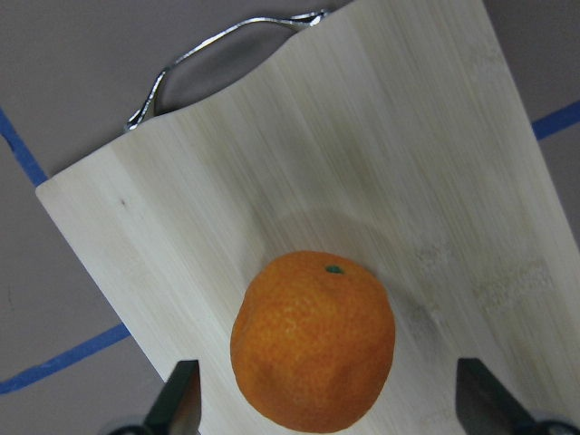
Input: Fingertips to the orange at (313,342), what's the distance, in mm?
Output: 25 mm
